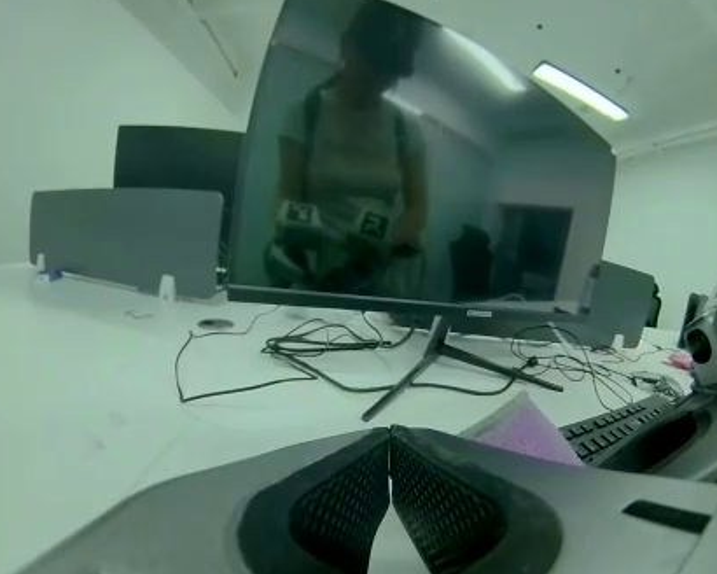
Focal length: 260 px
(1) Could you check if the spot at [193, 273] is closer to the camera than 30 cm?
Solution: No.
(2) How far does the camera sit from the spot at [432, 419] in cm? A rough figure will do.
Solution: 26
(3) Let me check the distance from the spot at [520, 378] to the spot at [432, 419]. Give it in cm. A rough figure will do.
Solution: 20
(4) In terms of depth, which comes first from the camera: the spot at [408, 135] or the spot at [604, 347]?
Solution: spot at [408, 135]
(5) Find the distance between the spot at [179, 272] and the camera. Give it in cm. A rough figure will do.
Solution: 57
(6) In terms of distance to the camera, which is greater: the spot at [520, 378] or the spot at [485, 174]?
Solution: spot at [520, 378]
